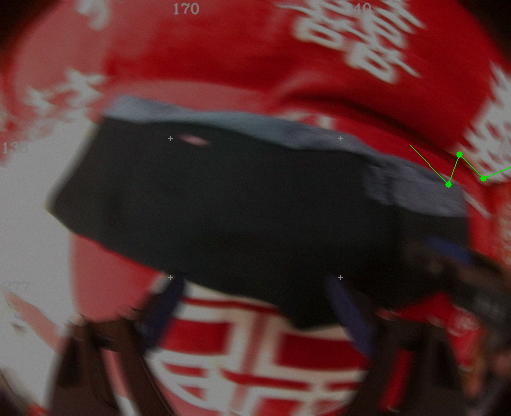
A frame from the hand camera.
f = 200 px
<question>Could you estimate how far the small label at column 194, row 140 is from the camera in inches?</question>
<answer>7.8 in</answer>
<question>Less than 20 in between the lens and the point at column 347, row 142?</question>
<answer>yes</answer>
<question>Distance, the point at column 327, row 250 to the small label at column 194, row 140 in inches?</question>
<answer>6.9 in</answer>
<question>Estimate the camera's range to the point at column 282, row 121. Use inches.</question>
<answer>8.3 in</answer>
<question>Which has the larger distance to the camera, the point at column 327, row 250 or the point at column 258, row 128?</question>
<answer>the point at column 258, row 128</answer>
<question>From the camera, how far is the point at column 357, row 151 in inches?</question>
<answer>8.4 in</answer>
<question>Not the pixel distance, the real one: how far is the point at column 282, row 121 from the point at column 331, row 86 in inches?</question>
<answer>4.1 in</answer>
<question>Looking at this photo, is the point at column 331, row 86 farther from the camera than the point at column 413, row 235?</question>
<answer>yes</answer>
